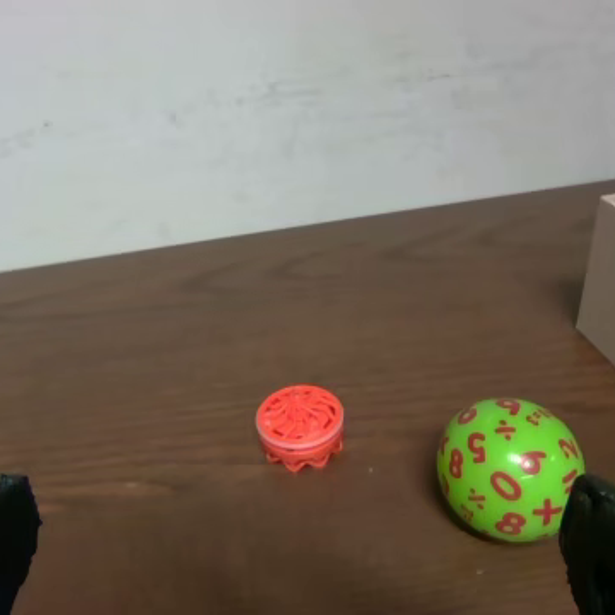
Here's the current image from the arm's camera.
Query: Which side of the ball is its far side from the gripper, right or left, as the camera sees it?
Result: right
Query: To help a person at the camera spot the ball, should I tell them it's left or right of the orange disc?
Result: right
